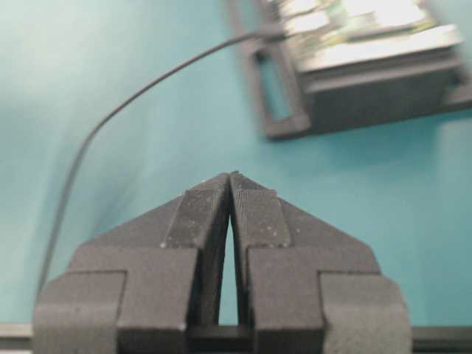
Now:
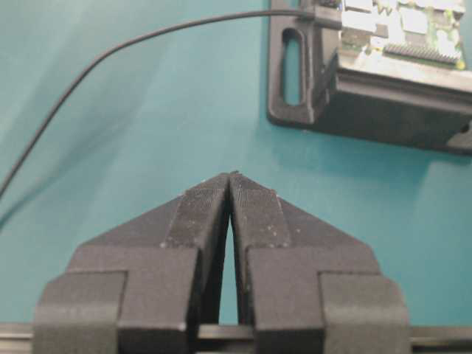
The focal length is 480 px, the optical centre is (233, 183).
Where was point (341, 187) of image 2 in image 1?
[353, 179]
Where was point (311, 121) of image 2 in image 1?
[308, 126]
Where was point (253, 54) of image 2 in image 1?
[235, 84]
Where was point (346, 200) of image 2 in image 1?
[362, 191]
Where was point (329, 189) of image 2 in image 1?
[341, 185]
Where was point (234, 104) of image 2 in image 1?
[228, 135]
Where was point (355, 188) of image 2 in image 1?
[368, 175]
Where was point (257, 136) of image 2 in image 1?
[258, 157]
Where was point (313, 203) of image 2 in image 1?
[329, 203]
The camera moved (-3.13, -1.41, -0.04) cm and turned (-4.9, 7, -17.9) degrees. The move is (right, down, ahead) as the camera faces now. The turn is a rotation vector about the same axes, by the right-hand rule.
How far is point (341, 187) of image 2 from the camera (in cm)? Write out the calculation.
In image 1: (353, 179)
Lens distortion: small
Without the rotation = (353, 179) rotated by (4.9, -7, 17.9) degrees = (295, 166)
Shift in x = 295 - 341 = -46 px
Pixels from centre = 295 - 233 = 62 px
Depth = (focal length * move right - pixels from centre * move ahead) / shift = (480 * (-3.13) - 62 * (-0.04)) / (-46) = (-1502.4 - (-2.48)) / (-46) = -1499.92 / (-46) = 32.6 cm
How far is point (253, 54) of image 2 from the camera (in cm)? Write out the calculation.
In image 1: (235, 84)
Lens distortion: small
Without the rotation = (235, 84) rotated by (4.9, -7, 17.9) degrees = (214, 37)
Shift in x = 214 - 253 = -39 px
Pixels from centre = 214 - 233 = -19 px
Depth = (focal length * move right - pixels from centre * move ahead) / shift = (480 * (-3.13) - (-19) * (-0.04)) / (-39) = (-1502.4 - 0.76) / (-39) = -1503.16 / (-39) = 38.5 cm
